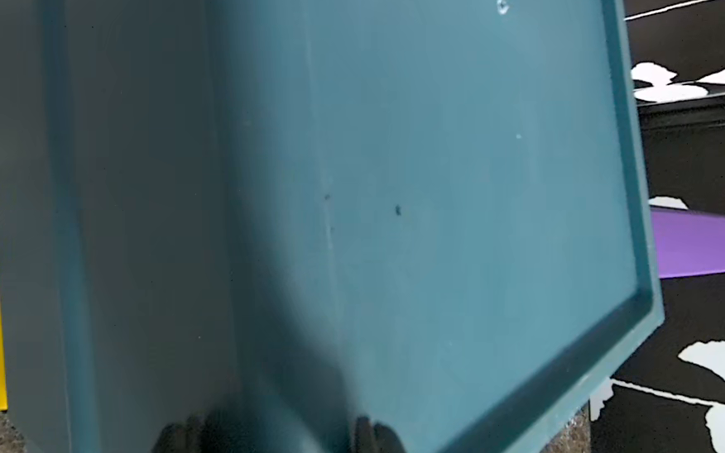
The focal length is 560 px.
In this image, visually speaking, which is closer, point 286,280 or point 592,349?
point 286,280

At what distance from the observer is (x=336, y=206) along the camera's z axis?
0.103 meters

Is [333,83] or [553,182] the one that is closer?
[333,83]

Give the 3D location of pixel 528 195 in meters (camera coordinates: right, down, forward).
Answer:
(0.045, -0.009, 0.163)

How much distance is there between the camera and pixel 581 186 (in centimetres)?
19.0

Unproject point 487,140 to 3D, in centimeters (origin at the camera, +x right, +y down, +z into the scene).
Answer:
(3.1, -2.1, 14.6)

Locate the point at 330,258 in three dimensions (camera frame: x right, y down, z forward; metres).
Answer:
(-0.006, 0.004, 0.091)

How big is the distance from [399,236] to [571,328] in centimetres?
8.4

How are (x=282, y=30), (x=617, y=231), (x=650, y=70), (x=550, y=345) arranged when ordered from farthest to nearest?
1. (x=650, y=70)
2. (x=617, y=231)
3. (x=550, y=345)
4. (x=282, y=30)

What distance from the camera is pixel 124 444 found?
0.391ft

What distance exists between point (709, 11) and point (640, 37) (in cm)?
6.9

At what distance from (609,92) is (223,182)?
174mm

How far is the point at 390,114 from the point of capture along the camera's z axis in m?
0.117

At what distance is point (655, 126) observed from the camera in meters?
0.813

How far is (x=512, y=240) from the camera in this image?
0.155m

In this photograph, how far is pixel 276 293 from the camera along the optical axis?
8.5cm

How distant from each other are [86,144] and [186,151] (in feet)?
0.138

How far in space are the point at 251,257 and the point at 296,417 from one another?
23 mm

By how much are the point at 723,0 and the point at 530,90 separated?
448 mm

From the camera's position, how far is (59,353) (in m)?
0.138

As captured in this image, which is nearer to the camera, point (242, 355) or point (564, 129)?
point (242, 355)

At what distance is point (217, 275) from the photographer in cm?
8.8

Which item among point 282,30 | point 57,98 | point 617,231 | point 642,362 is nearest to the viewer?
point 282,30
